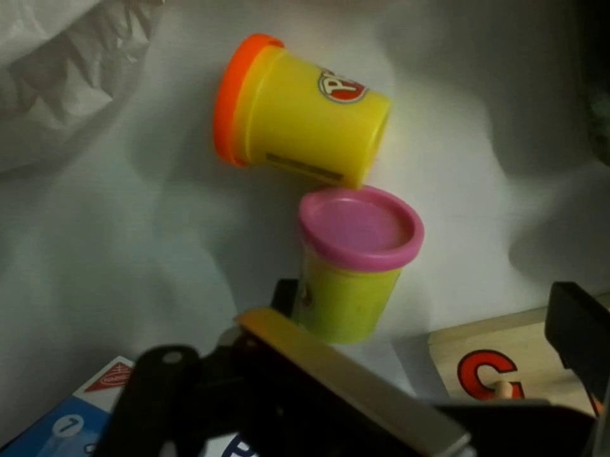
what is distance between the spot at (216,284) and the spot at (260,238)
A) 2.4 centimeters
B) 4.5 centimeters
B) 4.5 centimeters
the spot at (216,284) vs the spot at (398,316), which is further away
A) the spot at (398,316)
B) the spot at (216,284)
B) the spot at (216,284)
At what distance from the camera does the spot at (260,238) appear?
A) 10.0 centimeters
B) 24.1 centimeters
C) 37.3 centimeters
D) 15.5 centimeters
B) 24.1 centimeters
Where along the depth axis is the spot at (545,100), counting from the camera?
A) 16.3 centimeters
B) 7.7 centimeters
A) 16.3 centimeters
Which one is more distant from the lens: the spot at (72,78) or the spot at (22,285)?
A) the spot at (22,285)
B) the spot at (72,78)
A) the spot at (22,285)
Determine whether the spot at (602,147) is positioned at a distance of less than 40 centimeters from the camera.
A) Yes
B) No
A) Yes
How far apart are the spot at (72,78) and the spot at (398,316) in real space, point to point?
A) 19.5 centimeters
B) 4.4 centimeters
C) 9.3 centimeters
A) 19.5 centimeters
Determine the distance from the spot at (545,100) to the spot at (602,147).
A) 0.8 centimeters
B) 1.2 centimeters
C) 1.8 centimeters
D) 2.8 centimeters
D) 2.8 centimeters
